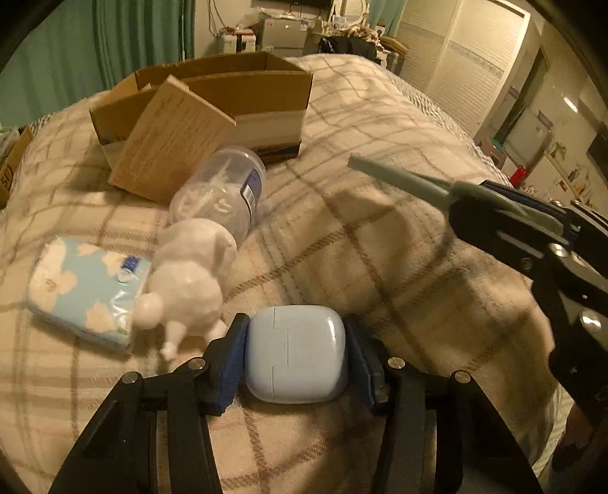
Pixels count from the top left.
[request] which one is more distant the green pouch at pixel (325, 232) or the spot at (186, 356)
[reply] The camera can't see the green pouch from here.
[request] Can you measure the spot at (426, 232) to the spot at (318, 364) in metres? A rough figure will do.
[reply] Looks like 0.10 m.
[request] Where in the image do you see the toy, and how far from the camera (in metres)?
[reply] (189, 274), 0.10 m
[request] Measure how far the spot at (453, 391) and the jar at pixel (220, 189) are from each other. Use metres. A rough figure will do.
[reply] Close to 0.18 m.
